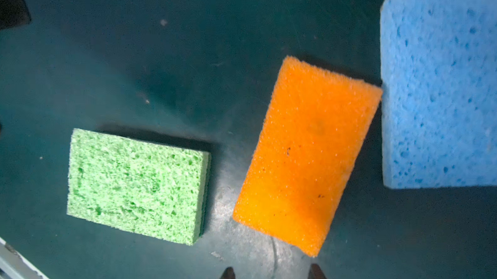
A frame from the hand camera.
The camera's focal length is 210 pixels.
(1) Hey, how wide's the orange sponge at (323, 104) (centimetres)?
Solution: ~6.5 cm.
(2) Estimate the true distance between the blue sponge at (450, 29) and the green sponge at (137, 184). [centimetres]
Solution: ~24.1 cm.
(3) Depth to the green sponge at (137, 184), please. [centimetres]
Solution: ~16.7 cm.
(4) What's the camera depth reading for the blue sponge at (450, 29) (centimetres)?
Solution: ~13.3 cm.
